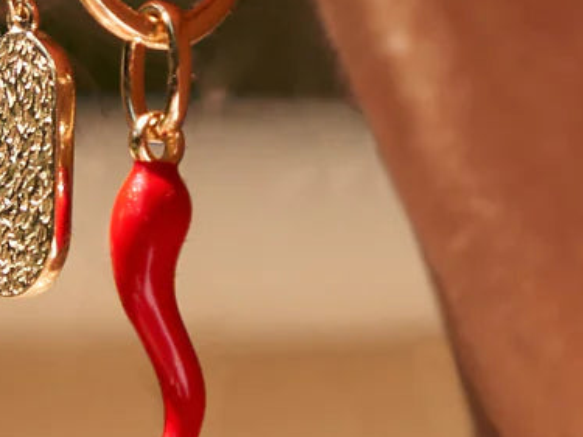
- which one closer to camera, the spot at pixel 485,50 or the pave diamond charm @ 20,162?
= spot at pixel 485,50
- camera to the red enamel chili charm @ 156,305 distance pls
I need it in mm. Leave out the unit.
= 141
- Which one's further back, the spot at pixel 572,137 or the spot at pixel 25,165?
= spot at pixel 25,165
- At what distance from the camera does the spot at pixel 417,126 appear, in mm? Leave out the unit.
= 120
- how far away is the pave diamond charm @ 20,162 from the red enamel chili charm @ 156,305
I need it in mm. Leave out the unit.
= 10
